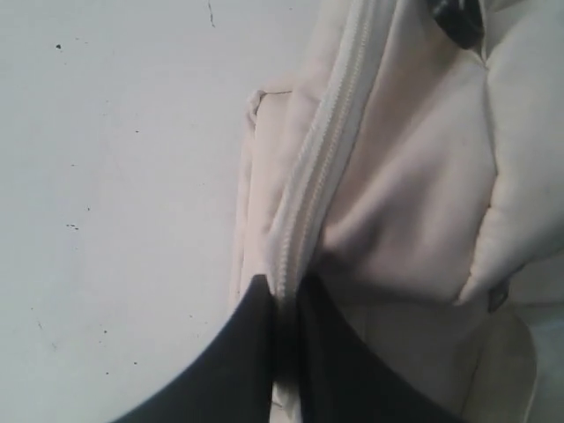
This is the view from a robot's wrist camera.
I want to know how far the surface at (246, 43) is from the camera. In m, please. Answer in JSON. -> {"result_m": 0.400}
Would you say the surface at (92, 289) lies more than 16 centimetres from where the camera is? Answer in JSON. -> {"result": true}
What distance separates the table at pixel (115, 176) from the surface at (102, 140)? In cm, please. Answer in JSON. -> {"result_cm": 3.4}
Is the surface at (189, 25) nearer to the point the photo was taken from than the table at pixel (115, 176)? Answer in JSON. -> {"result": false}
